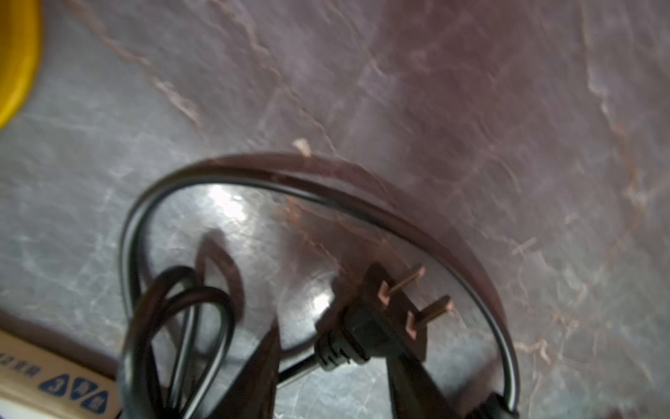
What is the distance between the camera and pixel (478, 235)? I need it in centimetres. 8.5 cm
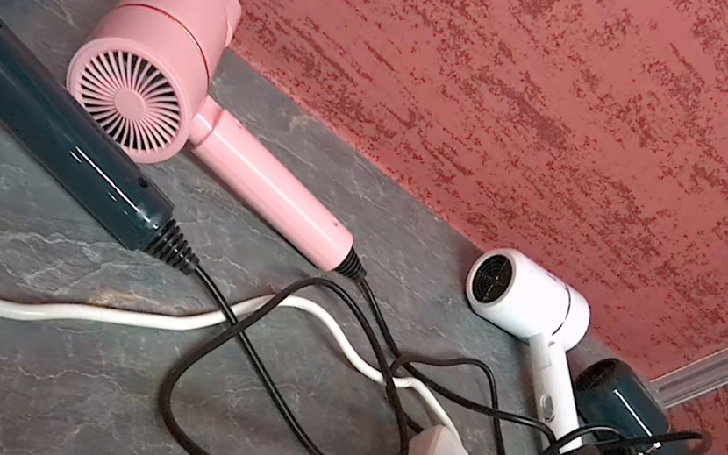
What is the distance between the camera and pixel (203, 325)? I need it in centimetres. 31.5 cm
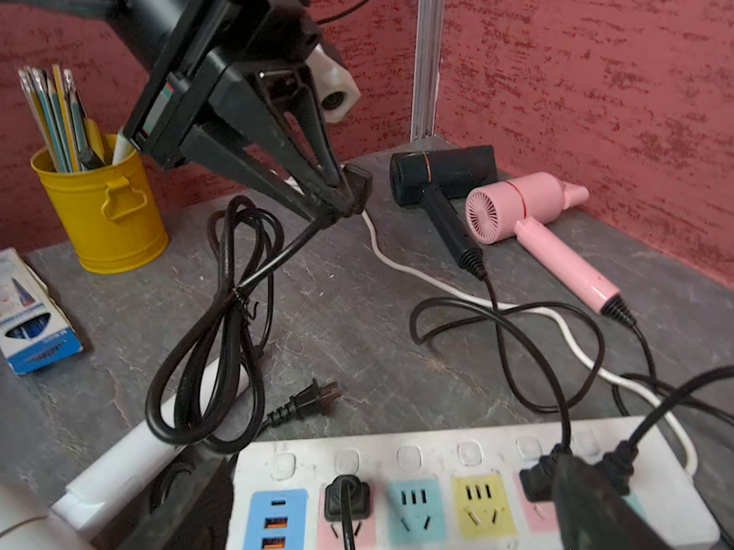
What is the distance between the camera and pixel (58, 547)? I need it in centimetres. 22.1 cm
